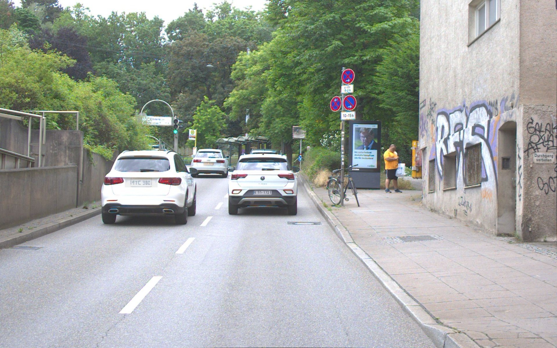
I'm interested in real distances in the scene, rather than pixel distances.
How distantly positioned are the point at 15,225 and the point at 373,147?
21.5 metres

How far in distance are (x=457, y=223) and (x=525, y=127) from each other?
4.44 metres

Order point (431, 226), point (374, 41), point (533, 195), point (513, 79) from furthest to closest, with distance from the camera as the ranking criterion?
point (374, 41) → point (431, 226) → point (513, 79) → point (533, 195)

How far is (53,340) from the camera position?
8366 mm

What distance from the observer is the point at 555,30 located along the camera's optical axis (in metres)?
16.1

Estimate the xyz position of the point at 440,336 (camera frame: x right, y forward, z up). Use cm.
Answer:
(137, 832, -138)

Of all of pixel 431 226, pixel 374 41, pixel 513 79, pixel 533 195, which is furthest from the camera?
pixel 374 41

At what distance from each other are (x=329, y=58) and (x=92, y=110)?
12.0 meters

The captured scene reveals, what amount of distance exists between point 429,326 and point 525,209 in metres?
7.56

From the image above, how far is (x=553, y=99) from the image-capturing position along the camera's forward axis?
16045 mm

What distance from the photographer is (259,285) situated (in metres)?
11.9

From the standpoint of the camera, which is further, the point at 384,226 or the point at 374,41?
the point at 374,41

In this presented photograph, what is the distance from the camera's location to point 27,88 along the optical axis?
83.8 feet

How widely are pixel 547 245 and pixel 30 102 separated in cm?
1451

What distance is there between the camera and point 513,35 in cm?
1712

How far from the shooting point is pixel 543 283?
11111mm

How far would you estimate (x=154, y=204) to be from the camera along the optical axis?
67.8ft

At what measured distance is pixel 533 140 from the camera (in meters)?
15.7

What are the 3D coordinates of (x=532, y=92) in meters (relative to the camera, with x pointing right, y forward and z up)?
(4.13, 16.06, 1.25)

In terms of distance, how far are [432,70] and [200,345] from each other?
60.5 feet

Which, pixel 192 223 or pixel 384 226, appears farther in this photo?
pixel 192 223

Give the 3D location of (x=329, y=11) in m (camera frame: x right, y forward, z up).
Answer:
(2.17, 40.49, 6.44)

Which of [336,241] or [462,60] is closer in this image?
[336,241]
